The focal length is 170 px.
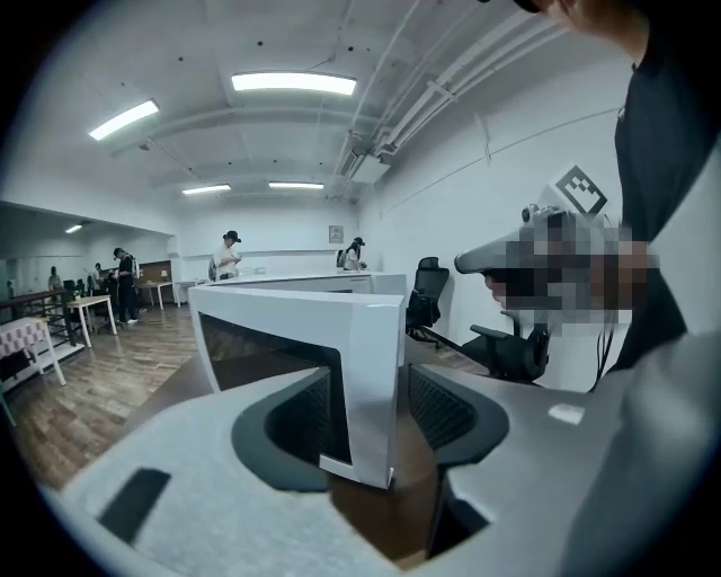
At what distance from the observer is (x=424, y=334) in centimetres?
231.6

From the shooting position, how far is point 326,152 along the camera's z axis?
119.44 inches

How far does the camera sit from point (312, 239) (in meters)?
4.989

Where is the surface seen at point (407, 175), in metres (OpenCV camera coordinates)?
(0.719, -1.898, 2.612)

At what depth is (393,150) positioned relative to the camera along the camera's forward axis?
2232mm

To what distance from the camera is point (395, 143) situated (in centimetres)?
201.0

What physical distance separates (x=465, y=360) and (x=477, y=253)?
6.535 ft

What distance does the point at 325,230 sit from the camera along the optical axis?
508.3 centimetres

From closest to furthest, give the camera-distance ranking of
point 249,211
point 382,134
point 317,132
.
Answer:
point 382,134 < point 317,132 < point 249,211

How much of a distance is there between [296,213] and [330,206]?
1.066m

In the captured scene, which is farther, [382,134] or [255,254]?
[255,254]

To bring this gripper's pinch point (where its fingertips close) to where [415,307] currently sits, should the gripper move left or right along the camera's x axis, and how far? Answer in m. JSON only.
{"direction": "right", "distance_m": 0.544}

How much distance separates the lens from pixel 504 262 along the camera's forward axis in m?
0.138

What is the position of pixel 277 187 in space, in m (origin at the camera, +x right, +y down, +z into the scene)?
(-2.415, -2.669, 4.005)

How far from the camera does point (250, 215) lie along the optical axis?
4.159 meters

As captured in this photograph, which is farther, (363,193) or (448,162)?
(363,193)

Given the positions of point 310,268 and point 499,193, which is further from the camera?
point 310,268

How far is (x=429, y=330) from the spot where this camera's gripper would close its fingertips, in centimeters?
255.9

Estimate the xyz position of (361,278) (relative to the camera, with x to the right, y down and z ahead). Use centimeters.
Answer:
(-1.0, -1.2, 35.8)

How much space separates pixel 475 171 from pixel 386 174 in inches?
88.73

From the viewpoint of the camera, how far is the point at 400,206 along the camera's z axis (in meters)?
2.909

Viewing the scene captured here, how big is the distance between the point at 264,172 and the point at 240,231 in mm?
1798

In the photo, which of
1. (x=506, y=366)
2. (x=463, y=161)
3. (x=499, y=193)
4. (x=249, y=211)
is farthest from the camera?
(x=249, y=211)

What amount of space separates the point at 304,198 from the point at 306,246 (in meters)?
1.456

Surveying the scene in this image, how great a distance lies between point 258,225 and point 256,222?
0.121 m

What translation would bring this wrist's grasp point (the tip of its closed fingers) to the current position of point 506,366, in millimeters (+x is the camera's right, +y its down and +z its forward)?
(859, 455, 702)

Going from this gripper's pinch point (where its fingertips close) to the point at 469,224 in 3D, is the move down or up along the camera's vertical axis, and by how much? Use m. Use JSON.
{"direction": "up", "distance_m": 0.721}
